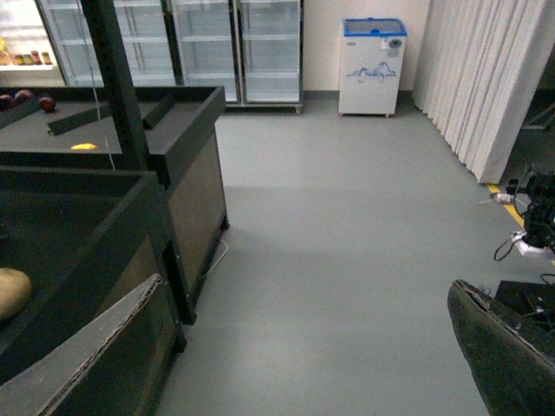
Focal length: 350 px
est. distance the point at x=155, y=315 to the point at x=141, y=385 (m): 0.02
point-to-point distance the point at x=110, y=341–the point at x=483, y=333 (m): 0.09
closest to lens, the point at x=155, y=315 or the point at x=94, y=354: point at x=94, y=354
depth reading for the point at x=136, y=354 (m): 0.08
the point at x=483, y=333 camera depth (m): 0.08
